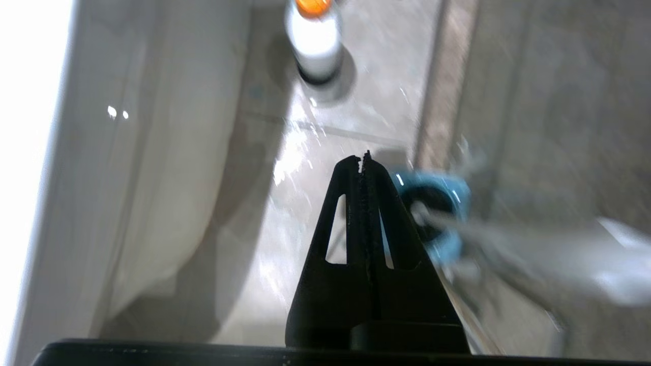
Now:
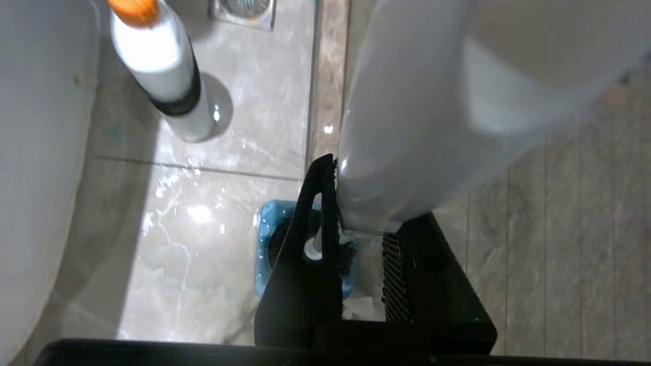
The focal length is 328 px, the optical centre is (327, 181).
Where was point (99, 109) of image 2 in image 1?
[248, 73]
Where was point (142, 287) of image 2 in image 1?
[273, 223]
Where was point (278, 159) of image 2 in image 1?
[392, 125]
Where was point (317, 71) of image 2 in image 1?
[441, 42]
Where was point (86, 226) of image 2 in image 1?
[235, 170]
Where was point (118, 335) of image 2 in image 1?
[253, 257]
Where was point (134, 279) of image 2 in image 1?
[267, 216]
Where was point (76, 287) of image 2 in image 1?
[226, 216]
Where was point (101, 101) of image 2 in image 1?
[249, 66]
